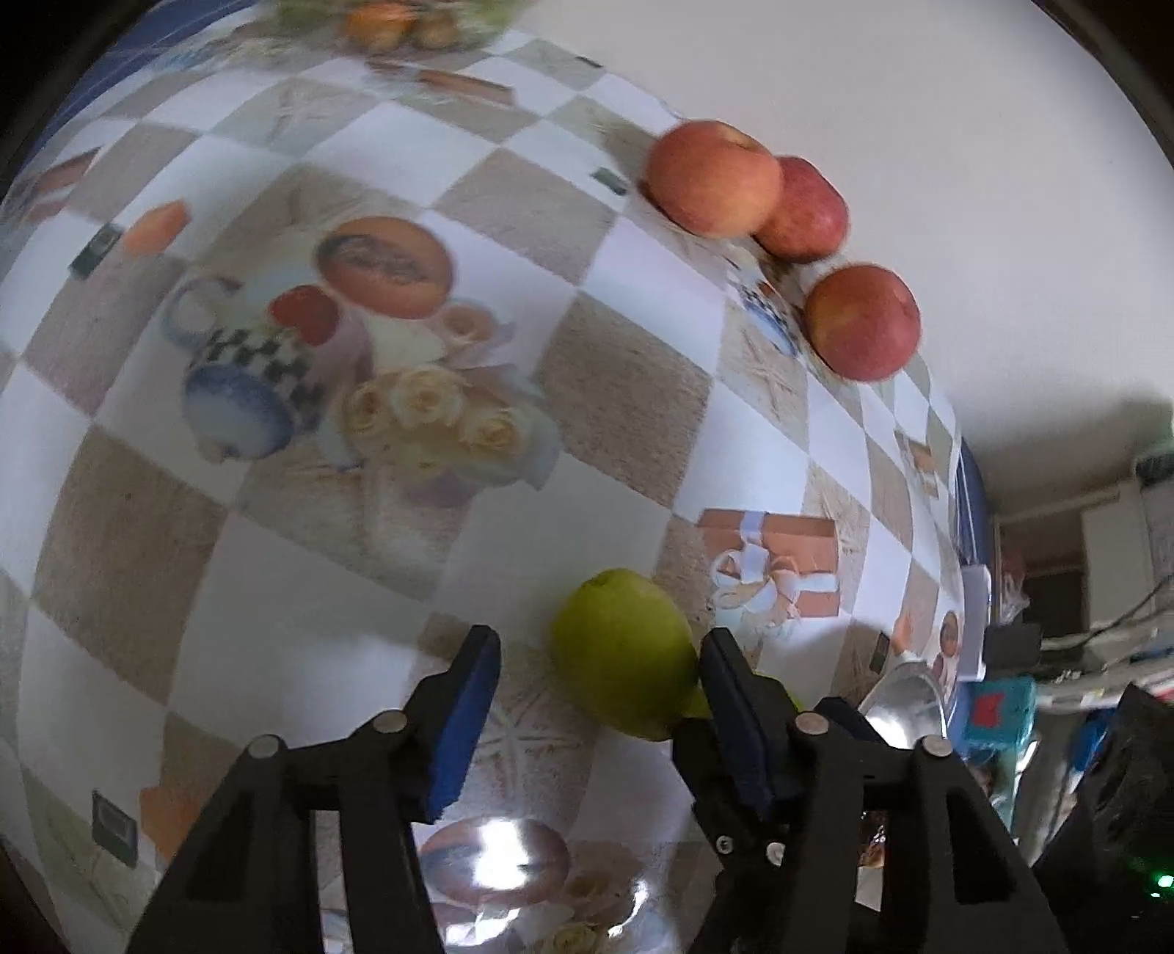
- If the silver bowl located at (902, 707) were nudged away from the picture's centre line, which way would it travel, right or left?
- right
- If the silver bowl located at (902, 707) were dragged vertically to the bottom of the photo, would the bottom-right quarter contain it?
- yes
